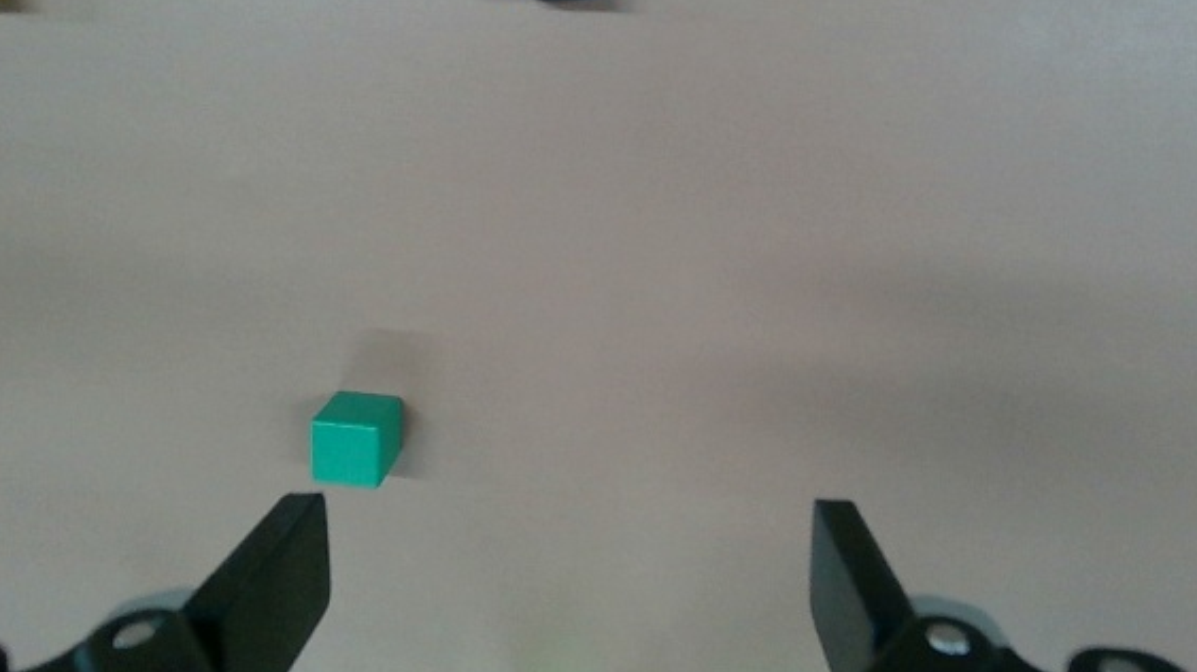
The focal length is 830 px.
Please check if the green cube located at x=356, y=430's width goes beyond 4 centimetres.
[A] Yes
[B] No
[A]

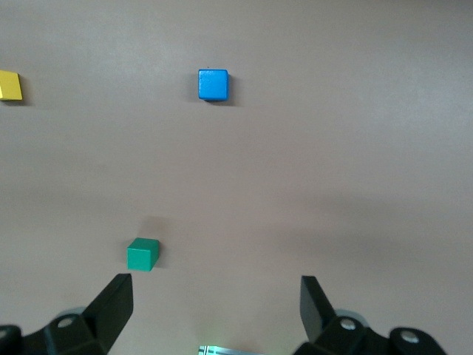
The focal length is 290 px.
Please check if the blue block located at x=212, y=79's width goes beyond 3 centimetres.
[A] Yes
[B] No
[A]

